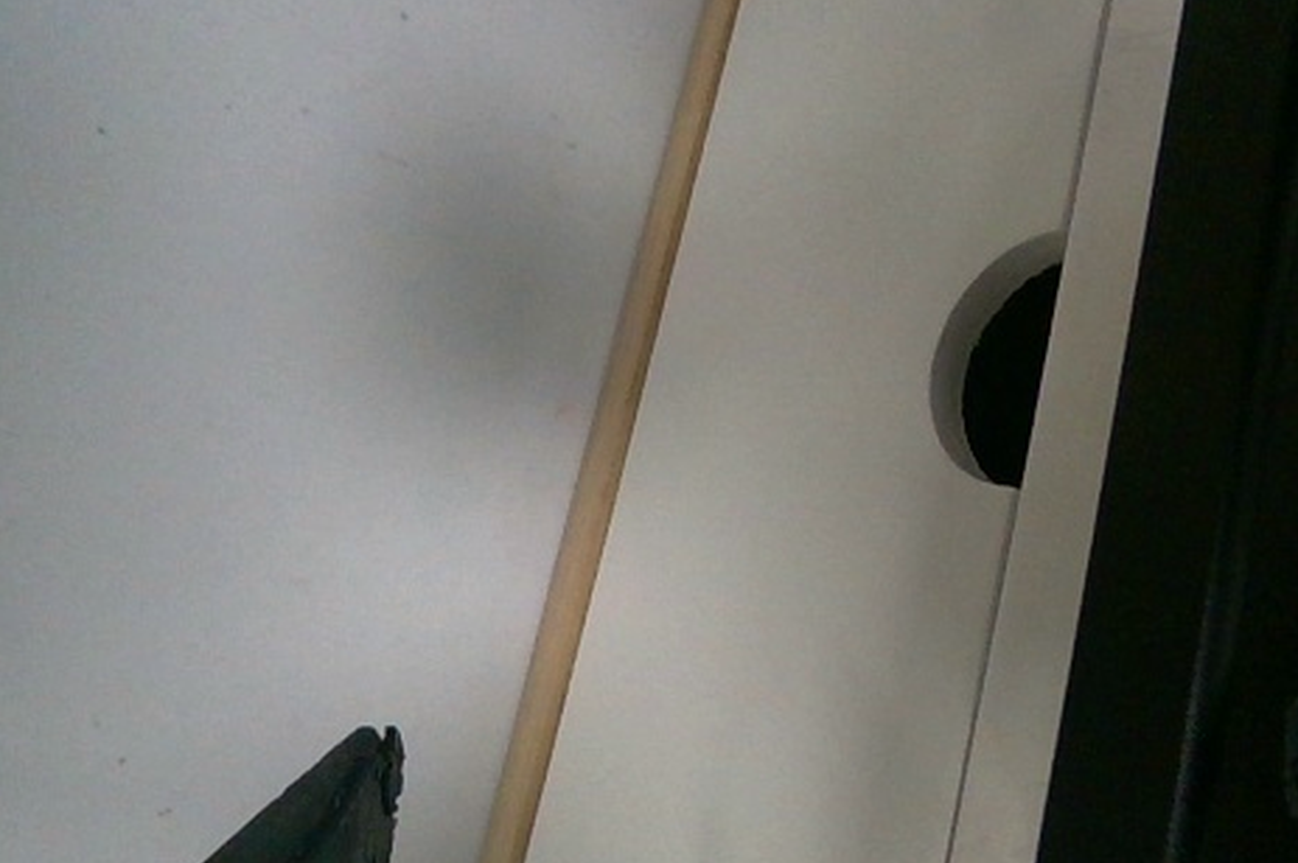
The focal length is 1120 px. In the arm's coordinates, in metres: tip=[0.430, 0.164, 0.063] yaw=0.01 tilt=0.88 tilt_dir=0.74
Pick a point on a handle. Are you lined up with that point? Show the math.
Handle: pixel (1248, 502)
Spot straight below the gripper: (229, 606)
Offset right in the picture ≈ 0.026 m
Offset up in the picture ≈ 0.022 m
Picture right, in the arm's axes = (cos(yaw), sin(yaw)) = (cos(0.01), sin(0.01)) = (1.000, 0.010)
Picture up, in the arm's axes = (-sin(yaw), cos(yaw)) = (-0.010, 1.000)
Move = offset right × picture right + offset up × picture up = 0.026 × (1.000, 0.010) + 0.022 × (-0.010, 1.000) = (0.026, 0.022) m
Goal = tip + move = (0.430, 0.164) + (0.026, 0.022) = (0.456, 0.186) m
Distance to move = √(0.026² + 0.022²) = 0.034 m
Lined up (within 0.02 m)? 0.034 ≥ 0.02, so no
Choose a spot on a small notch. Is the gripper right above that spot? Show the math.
Small notch: pixel (1010, 374)
Spot straight below the gripper: (229, 606)
Offset right in the picture ≈ 0.075 m
Offset up in the picture ≈ 0.041 m
Picture right, in the arm's axes = (cos(yaw), sin(yaw)) = (cos(0.01), sin(0.01)) = (1.000, 0.010)
Picture up, in the arm's axes = (-sin(yaw), cos(yaw)) = (-0.010, 1.000)
Move = offset right × picture right + offset up × picture up = 0.075 × (1.000, 0.010) + 0.041 × (-0.010, 1.000) = (0.075, 0.042) m
Goal = tip + move = (0.430, 0.164) + (0.075, 0.042) = (0.505, 0.206) m
Distance to move = √(0.075² + 0.042²) = 0.086 m
Lined up (within 0.02 m)? 0.086 ≥ 0.02, so no
